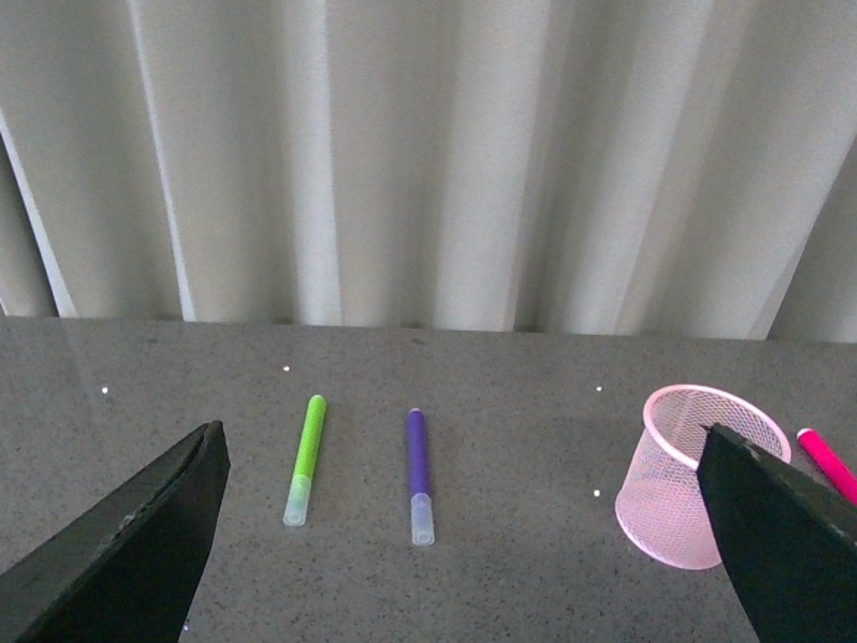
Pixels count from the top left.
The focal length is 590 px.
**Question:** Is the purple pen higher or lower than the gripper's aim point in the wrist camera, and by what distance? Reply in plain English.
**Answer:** Just 10.3 inches down.

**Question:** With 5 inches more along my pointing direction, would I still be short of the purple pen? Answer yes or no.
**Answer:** Yes.

